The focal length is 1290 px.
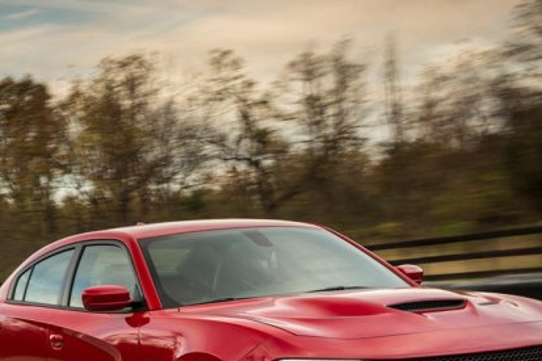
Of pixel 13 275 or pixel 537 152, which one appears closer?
pixel 13 275

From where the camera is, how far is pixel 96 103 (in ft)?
139

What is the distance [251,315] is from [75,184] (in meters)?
38.3

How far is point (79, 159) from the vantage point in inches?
1705

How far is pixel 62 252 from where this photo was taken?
7969 mm

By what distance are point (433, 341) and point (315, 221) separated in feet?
88.5

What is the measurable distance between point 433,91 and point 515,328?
2255 centimetres

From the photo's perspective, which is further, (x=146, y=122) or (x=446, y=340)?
(x=146, y=122)

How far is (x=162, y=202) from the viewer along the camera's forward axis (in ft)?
124

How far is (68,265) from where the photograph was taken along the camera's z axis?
776cm

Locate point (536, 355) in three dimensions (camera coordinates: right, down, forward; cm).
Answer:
(115, 76, 562)

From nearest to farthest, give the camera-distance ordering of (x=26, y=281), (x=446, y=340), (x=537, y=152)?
(x=446, y=340)
(x=26, y=281)
(x=537, y=152)

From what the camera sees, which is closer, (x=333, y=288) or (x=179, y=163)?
(x=333, y=288)

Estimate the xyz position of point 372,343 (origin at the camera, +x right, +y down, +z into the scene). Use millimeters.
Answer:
(420, 676, 5362)

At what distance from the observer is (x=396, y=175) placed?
3007 cm

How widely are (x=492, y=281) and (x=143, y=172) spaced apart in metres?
26.4

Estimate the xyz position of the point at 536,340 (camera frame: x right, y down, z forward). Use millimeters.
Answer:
(1150, 696, 5636)

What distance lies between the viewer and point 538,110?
2567cm

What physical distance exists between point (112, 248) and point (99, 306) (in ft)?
2.98

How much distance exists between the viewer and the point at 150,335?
629 cm

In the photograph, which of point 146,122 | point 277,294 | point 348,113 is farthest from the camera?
point 146,122

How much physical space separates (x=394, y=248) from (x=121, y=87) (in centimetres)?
2023

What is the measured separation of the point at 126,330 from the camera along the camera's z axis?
6530mm
